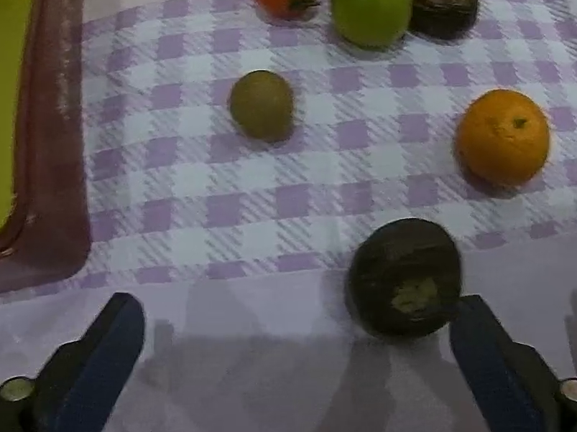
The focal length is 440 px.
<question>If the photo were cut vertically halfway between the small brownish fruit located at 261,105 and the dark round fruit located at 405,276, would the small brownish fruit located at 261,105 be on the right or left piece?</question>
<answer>left</answer>
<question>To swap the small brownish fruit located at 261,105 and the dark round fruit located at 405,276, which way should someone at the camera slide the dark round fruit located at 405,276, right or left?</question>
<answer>left</answer>
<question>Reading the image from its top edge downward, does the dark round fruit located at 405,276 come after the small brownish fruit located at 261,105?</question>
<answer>yes</answer>
